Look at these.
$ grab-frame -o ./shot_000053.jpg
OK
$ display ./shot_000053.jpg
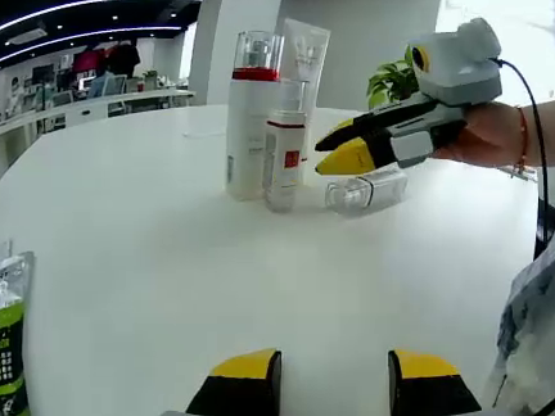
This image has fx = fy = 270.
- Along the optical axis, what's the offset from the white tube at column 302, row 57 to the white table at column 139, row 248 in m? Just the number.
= -0.058
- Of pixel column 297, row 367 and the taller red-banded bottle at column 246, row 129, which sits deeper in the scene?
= taller red-banded bottle at column 246, row 129
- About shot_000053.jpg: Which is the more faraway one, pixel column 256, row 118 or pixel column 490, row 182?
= pixel column 490, row 182
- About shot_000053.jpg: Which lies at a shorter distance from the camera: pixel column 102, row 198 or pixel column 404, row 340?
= pixel column 404, row 340
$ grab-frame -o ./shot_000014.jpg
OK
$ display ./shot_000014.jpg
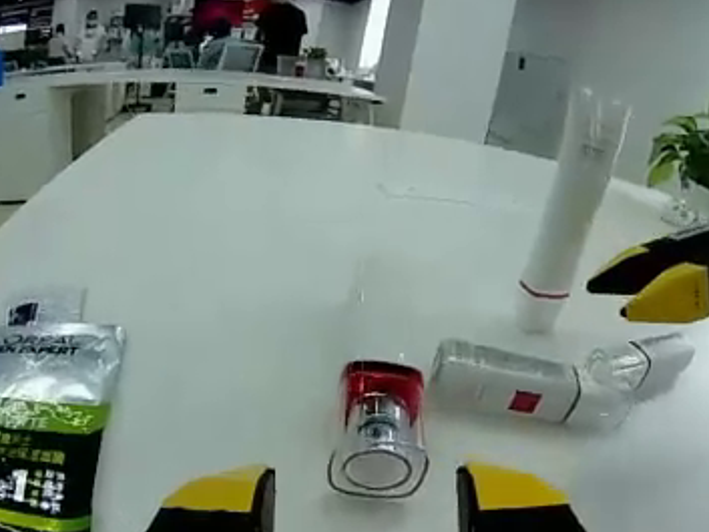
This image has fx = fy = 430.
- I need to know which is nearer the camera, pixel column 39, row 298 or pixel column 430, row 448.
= pixel column 430, row 448
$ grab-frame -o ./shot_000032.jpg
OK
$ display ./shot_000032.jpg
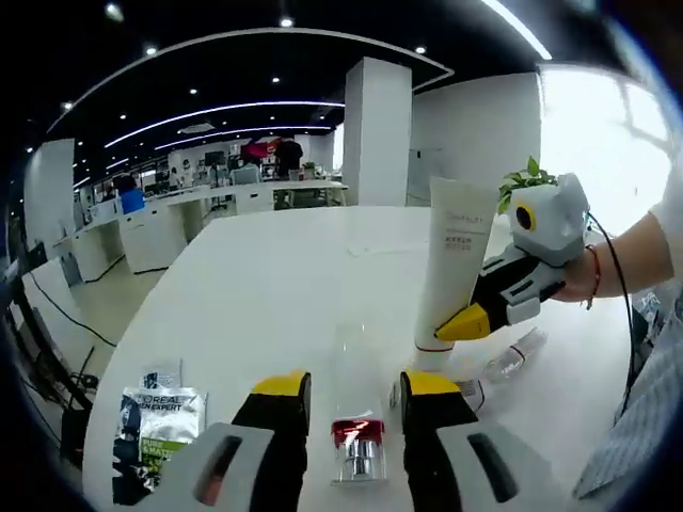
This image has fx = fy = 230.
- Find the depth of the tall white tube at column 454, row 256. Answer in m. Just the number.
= 0.158
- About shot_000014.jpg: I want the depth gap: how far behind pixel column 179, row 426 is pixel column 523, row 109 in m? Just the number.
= 2.818
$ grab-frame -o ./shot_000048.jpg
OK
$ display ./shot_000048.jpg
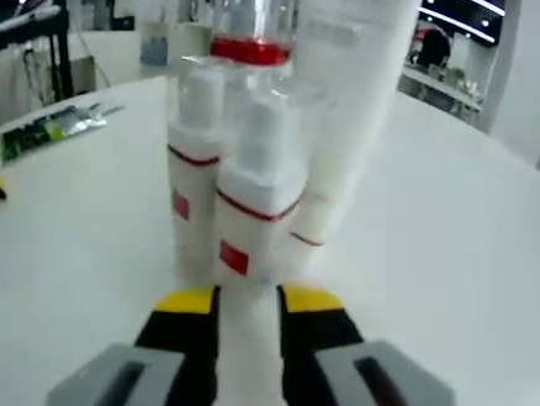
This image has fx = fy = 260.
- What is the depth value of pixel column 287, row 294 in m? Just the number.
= 0.107
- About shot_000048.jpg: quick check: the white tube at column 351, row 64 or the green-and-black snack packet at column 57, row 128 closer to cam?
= white tube
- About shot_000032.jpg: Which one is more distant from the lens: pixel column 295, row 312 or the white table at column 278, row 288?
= white table at column 278, row 288
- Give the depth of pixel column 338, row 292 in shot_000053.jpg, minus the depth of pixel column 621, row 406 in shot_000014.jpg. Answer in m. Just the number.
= -0.042
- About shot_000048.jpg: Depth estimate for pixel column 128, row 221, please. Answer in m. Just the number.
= 0.182
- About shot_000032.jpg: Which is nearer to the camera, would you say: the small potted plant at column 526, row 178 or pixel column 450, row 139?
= small potted plant at column 526, row 178
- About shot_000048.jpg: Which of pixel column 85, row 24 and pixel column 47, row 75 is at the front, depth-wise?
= pixel column 47, row 75
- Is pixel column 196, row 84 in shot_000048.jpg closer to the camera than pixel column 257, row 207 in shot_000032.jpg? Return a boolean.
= True
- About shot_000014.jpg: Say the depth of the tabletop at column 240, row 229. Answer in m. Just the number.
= 0.381
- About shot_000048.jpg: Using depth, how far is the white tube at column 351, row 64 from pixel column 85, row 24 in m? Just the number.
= 5.294
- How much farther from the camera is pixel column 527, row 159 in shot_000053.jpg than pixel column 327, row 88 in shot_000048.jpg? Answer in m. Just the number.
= 0.067
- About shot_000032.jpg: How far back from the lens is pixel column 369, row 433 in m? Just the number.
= 0.123
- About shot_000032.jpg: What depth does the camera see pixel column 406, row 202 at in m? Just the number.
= 2.824
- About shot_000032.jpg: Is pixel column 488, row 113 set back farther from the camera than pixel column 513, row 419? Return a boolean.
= True
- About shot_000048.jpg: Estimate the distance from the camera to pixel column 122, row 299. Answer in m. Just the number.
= 0.133
